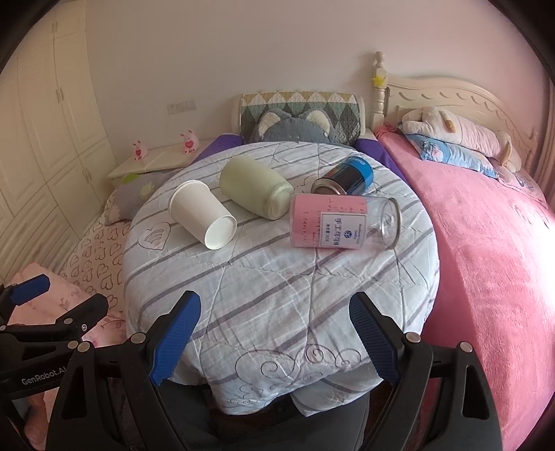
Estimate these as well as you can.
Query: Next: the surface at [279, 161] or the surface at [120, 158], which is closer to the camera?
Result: the surface at [279, 161]
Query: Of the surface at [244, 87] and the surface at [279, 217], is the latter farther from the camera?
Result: no
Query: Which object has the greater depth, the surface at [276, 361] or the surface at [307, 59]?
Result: the surface at [307, 59]
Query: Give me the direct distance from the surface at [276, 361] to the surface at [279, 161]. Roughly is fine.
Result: 0.41 m
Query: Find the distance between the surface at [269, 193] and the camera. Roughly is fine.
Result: 0.29 m
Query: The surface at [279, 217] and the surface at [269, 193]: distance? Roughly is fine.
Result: 0.05 m
